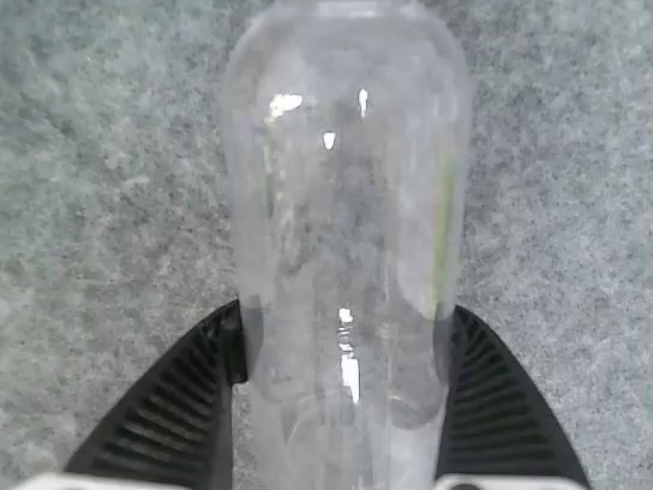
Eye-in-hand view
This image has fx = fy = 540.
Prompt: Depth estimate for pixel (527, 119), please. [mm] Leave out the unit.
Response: 152

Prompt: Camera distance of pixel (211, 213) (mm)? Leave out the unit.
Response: 147

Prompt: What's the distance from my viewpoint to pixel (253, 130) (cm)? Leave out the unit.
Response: 12.0

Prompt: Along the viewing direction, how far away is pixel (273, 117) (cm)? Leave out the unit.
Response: 11.8

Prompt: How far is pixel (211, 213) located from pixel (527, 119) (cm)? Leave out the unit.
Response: 9.2

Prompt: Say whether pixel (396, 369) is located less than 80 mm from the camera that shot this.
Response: No.

